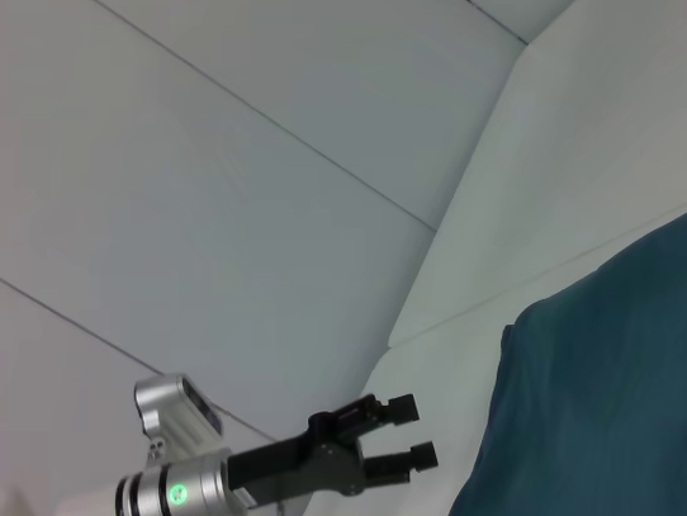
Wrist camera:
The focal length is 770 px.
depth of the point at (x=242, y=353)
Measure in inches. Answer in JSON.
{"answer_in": 40.7}
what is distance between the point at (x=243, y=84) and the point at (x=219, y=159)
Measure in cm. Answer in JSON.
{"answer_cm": 12.0}
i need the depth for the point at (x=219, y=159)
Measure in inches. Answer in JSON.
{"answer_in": 42.2}
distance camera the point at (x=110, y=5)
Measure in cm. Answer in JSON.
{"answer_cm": 105.4}
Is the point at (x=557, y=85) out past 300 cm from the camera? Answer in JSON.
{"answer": false}
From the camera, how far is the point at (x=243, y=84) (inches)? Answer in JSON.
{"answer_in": 43.4}
